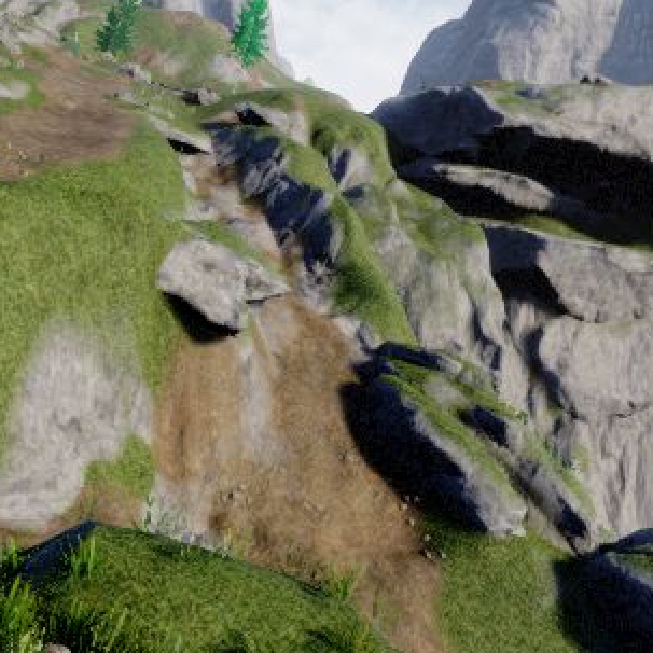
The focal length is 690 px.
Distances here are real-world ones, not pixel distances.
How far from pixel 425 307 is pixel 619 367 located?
745 inches

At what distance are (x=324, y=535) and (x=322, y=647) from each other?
11361 millimetres

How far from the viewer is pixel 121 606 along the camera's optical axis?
9.52 meters

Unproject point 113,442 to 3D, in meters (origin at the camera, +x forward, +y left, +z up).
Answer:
(18.71, 5.92, -3.20)

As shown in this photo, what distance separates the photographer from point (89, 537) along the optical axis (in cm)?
1012

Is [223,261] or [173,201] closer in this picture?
[223,261]

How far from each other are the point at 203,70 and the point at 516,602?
6617cm

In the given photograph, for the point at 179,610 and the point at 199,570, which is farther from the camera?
the point at 199,570

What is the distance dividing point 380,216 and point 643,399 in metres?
23.6

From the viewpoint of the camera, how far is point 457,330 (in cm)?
4446

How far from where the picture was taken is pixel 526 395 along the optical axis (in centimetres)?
5474

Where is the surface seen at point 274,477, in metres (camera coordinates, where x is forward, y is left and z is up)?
(22.25, 1.76, -4.62)

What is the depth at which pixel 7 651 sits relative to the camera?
24.4 ft

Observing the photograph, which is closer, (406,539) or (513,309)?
(406,539)

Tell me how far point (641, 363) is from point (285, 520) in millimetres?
42766

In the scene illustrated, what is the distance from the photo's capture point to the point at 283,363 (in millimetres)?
26562

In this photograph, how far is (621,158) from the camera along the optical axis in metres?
57.6

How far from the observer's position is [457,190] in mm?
57592

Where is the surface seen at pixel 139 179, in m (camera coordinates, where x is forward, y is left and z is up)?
(27.85, 7.92, 6.22)

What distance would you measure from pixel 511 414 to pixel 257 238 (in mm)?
14965

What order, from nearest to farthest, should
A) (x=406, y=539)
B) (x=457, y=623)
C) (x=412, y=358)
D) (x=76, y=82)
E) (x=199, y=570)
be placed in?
(x=199, y=570)
(x=457, y=623)
(x=406, y=539)
(x=412, y=358)
(x=76, y=82)

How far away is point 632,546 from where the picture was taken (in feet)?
79.6

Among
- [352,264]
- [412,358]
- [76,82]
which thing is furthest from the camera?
[76,82]
